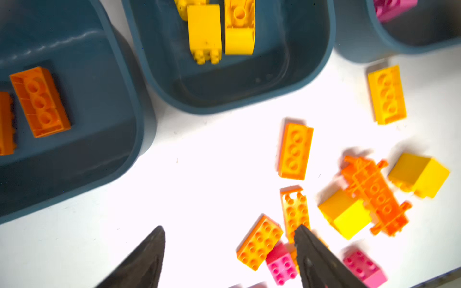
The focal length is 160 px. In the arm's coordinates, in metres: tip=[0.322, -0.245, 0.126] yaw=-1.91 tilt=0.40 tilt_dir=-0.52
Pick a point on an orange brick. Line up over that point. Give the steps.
Orange brick: at (264, 236)
Spot straight below the gripper: (221, 176)
Error right in the picture ≈ 0.057 m
Error up in the picture ≈ -0.074 m
Picture right, in the arm's axes = (cos(yaw), sin(yaw)) = (cos(-1.91), sin(-1.91)) = (-0.333, -0.943)
Picture up, in the arm's axes = (-sin(yaw), cos(yaw)) = (0.943, -0.333)
Move = error right × picture right + error up × picture up = 0.057 × (-0.333, -0.943) + (-0.074) × (0.943, -0.333) = (-0.089, -0.029) m
Target = tip + move = (0.322, -0.245) + (-0.089, -0.029) = (0.233, -0.274) m
Length of the move = √((-0.089)² + (-0.029)²) = 0.094 m
Lined up before the move (within 0.02 m)? 0.094 ≥ 0.02, so no
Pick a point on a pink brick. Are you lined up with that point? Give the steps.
Pink brick: at (279, 261)
Spot straight below the gripper: (221, 176)
Error right in the picture ≈ 0.074 m
Error up in the picture ≈ -0.101 m
Picture right, in the arm's axes = (cos(yaw), sin(yaw)) = (cos(-1.91), sin(-1.91)) = (-0.333, -0.943)
Picture up, in the arm's axes = (-sin(yaw), cos(yaw)) = (0.943, -0.333)
Move = error right × picture right + error up × picture up = 0.074 × (-0.333, -0.943) + (-0.101) × (0.943, -0.333) = (-0.120, -0.036) m
Target = tip + move = (0.322, -0.245) + (-0.120, -0.036) = (0.202, -0.281) m
Length of the move = √((-0.120)² + (-0.036)²) = 0.125 m
Lined up (within 0.02 m)? 0.125 ≥ 0.02, so no
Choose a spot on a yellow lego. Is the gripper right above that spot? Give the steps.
Yellow lego: at (385, 82)
Spot straight below the gripper: (221, 176)
Error right in the picture ≈ 0.208 m
Error up in the picture ≈ 0.111 m
Picture right, in the arm's axes = (cos(yaw), sin(yaw)) = (cos(-1.91), sin(-1.91)) = (-0.333, -0.943)
Picture up, in the arm's axes = (-sin(yaw), cos(yaw)) = (0.943, -0.333)
Move = error right × picture right + error up × picture up = 0.208 × (-0.333, -0.943) + 0.111 × (0.943, -0.333) = (0.035, -0.233) m
Target = tip + move = (0.322, -0.245) + (0.035, -0.233) = (0.357, -0.478) m
Length of the move = √(0.035² + (-0.233)²) = 0.236 m
Lined up (within 0.02 m)? 0.236 ≥ 0.02, so no
